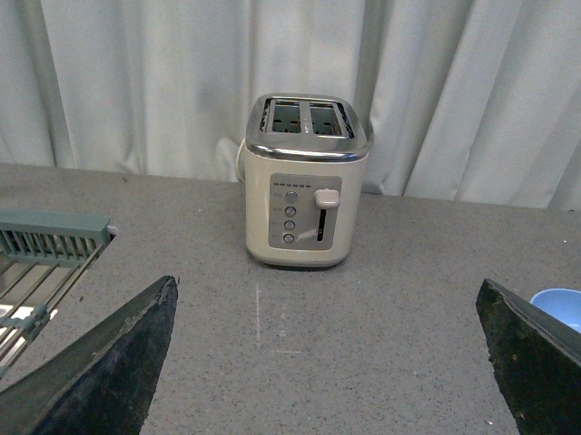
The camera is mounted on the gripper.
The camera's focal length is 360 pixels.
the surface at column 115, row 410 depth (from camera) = 0.072 metres
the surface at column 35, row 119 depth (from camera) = 0.690 metres
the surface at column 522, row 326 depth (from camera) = 0.080 metres
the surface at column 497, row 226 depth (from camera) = 0.646 metres
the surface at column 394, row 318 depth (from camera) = 0.449 metres
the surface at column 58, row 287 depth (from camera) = 0.540 metres
